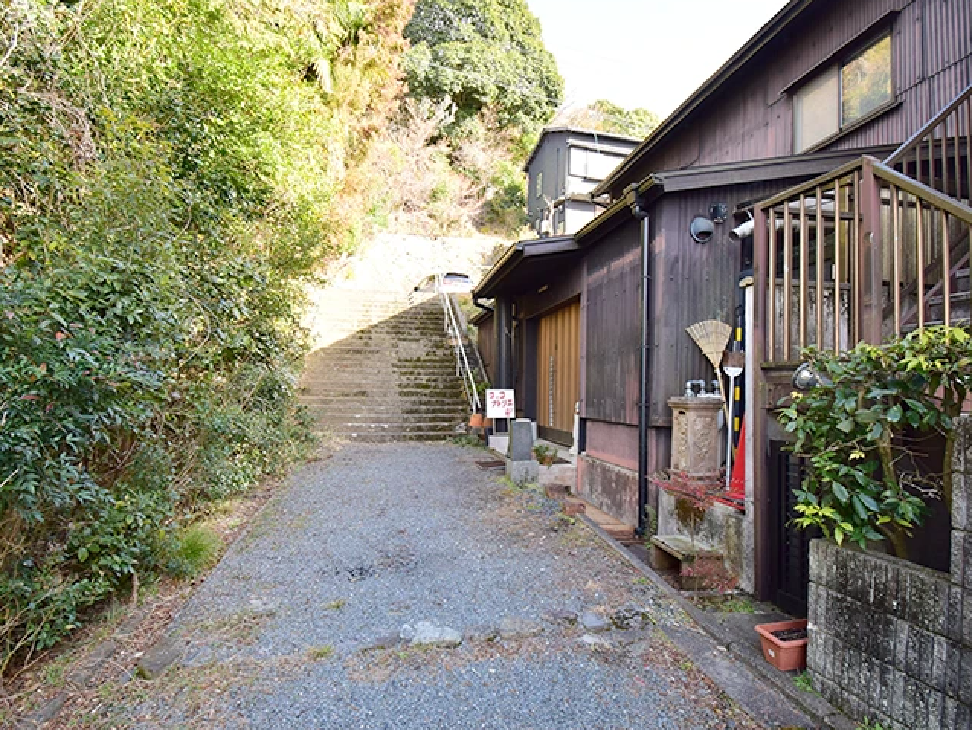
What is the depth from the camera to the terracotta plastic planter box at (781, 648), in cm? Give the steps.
Opposite edges: (754, 630), (807, 630)
Real span across the line of sight ≈ 26.0 cm
Span in pixels = 807 − 754 = 53 px
Focal length ≈ 500 px
Depth = focal length × real span / span in pixels = 500 × 26.0 / 53 = 245.3 cm
